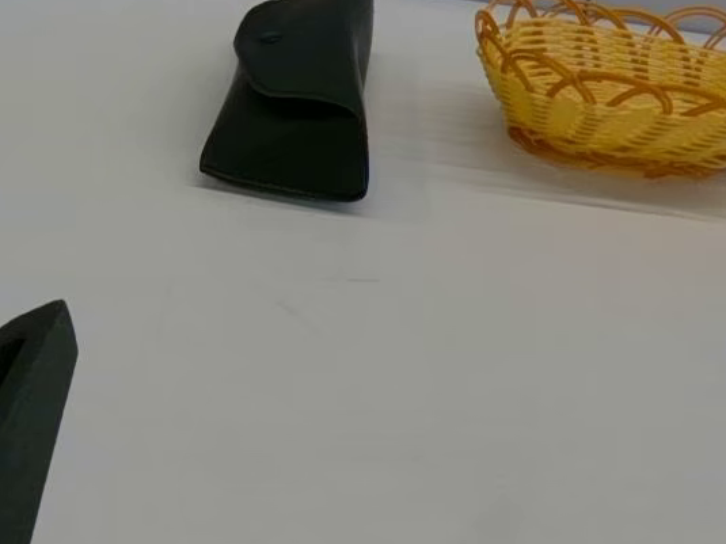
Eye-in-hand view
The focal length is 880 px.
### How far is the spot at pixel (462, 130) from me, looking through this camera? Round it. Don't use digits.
forty-five centimetres

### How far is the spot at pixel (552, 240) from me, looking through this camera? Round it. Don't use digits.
thirty-seven centimetres

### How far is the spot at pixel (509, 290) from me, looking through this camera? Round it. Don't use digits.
thirty-four centimetres

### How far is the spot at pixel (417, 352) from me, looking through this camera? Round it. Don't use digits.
thirty centimetres

